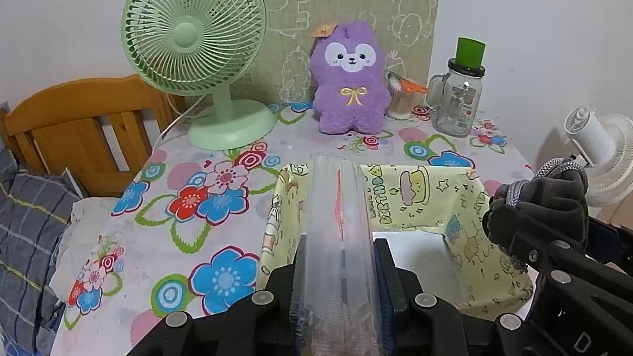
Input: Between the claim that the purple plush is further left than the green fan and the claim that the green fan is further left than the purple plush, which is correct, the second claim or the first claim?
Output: the second claim
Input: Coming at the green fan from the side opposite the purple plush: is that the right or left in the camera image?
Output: left
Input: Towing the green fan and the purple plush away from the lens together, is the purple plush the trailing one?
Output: no
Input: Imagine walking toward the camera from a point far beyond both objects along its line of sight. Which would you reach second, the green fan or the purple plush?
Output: the green fan
